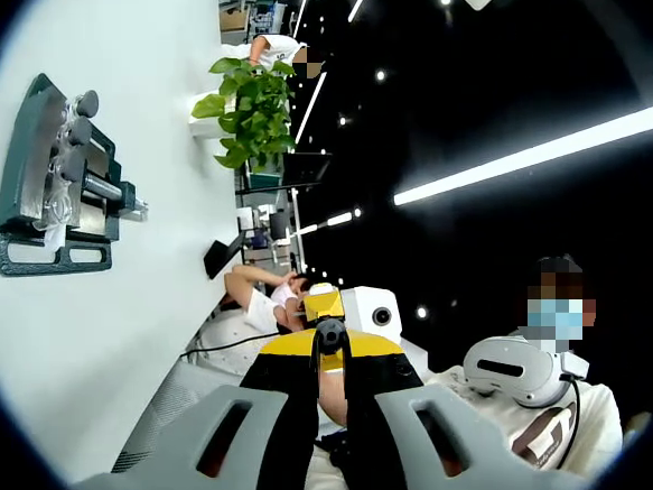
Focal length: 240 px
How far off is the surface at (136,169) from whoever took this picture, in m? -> 0.239 m
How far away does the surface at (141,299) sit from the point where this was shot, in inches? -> 9.2 in
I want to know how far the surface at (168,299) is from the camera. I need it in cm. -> 32.4 cm
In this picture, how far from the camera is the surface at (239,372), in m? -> 0.806 m
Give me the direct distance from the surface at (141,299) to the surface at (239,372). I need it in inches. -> 28.7 in
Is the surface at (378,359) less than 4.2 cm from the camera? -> no
